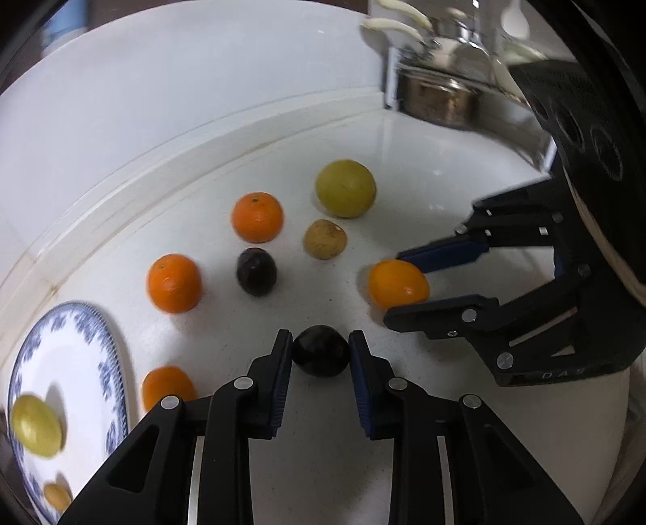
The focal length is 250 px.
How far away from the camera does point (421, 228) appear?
7.97 inches

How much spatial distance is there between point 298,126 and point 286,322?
1.115ft

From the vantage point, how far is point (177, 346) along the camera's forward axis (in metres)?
0.137

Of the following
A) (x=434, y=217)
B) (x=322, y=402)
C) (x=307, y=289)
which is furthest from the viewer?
(x=434, y=217)

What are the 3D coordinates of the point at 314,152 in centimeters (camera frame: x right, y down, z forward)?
(-0.7, -16.6, 30.9)

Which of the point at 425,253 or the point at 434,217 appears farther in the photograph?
the point at 434,217

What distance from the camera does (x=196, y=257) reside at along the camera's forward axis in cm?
18.7

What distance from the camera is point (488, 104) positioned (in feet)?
1.494

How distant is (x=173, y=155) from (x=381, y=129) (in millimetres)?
342

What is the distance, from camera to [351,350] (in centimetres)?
11.5

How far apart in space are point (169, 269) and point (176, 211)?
0.441 ft

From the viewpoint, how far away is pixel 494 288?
0.521ft

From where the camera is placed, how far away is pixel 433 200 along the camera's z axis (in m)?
0.233

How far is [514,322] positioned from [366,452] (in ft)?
0.299

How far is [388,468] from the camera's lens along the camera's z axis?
3.62 inches

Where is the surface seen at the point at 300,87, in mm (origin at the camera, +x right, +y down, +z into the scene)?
(-31, -308, 323)

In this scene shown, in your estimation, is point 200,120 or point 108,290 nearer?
point 108,290
